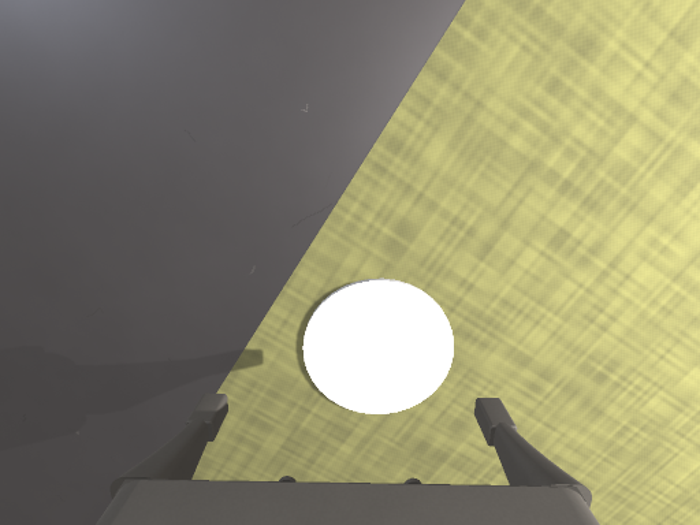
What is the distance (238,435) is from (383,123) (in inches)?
9.11

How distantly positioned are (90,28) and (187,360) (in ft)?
0.646

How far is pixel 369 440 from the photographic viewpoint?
274 millimetres

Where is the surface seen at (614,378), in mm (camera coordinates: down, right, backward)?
(77, 177, -257)

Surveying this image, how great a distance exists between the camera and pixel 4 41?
200 millimetres

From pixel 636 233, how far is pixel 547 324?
7.4 centimetres

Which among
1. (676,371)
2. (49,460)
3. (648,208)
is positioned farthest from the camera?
(49,460)

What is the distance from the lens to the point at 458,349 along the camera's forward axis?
0.824ft

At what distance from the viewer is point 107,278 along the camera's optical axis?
23.9 centimetres

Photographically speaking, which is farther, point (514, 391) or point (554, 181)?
point (514, 391)

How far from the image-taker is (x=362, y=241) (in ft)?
0.754

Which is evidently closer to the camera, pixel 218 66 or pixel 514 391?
pixel 218 66

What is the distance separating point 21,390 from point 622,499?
442 millimetres

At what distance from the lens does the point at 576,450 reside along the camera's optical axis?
27.5 centimetres

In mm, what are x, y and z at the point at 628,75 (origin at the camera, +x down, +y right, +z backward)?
(-98, 146, -202)

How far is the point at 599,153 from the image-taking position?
21.3 centimetres

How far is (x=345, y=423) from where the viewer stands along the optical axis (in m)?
0.270
